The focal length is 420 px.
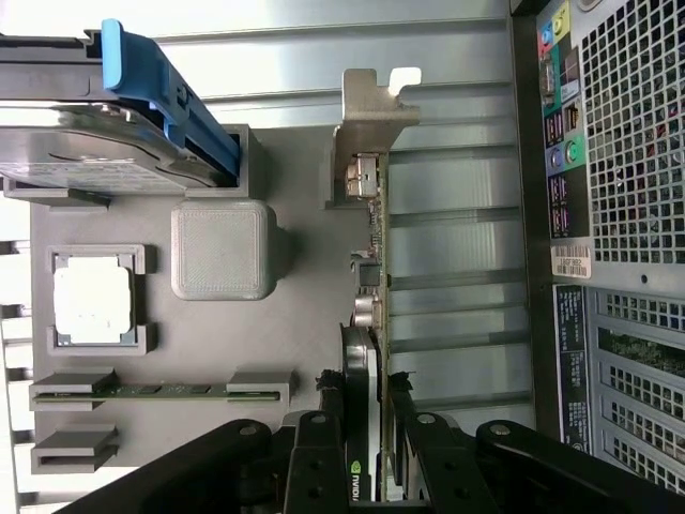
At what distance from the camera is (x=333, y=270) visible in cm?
26.1

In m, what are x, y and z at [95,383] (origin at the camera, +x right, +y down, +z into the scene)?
(-0.141, 0.070, 0.239)

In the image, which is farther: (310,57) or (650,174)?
(310,57)

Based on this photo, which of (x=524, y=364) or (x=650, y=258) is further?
(x=524, y=364)

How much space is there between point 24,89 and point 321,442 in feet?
0.379

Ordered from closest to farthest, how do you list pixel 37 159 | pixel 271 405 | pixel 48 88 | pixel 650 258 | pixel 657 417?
pixel 48 88
pixel 37 159
pixel 650 258
pixel 657 417
pixel 271 405

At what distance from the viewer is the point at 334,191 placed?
0.223 m

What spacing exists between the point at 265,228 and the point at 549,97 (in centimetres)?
19.8

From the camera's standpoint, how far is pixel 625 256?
0.191m

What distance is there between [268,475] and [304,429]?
0.043 feet

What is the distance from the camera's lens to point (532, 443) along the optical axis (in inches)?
3.76

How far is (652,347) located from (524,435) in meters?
0.148

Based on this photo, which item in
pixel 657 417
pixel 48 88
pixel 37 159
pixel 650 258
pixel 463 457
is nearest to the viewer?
pixel 463 457

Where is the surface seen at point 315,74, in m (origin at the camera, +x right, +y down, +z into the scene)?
(-0.016, -0.117, 0.260)

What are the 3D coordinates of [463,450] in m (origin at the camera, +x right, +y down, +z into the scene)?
(0.026, 0.040, 0.089)

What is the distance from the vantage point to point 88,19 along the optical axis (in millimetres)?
258

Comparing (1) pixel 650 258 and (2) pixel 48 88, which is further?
(1) pixel 650 258

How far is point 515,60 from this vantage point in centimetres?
24.6

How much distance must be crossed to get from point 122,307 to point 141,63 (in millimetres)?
177

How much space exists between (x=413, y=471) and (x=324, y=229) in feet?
0.595

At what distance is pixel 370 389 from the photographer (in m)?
0.143

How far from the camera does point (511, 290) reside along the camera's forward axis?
0.869ft

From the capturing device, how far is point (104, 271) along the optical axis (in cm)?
24.4
